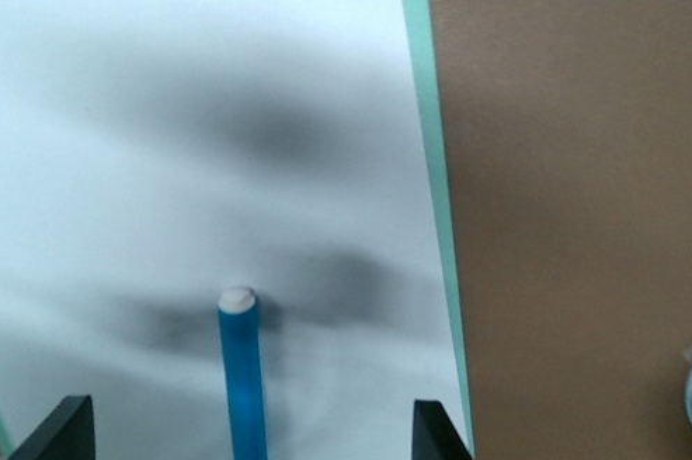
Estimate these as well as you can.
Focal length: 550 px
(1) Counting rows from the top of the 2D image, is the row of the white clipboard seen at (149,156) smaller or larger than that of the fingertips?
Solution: smaller
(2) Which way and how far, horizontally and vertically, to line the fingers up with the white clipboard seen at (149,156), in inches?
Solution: 1.8 to the left / 3.0 up
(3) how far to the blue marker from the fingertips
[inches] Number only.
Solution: 2.7
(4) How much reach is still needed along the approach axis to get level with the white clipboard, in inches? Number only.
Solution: 2.4
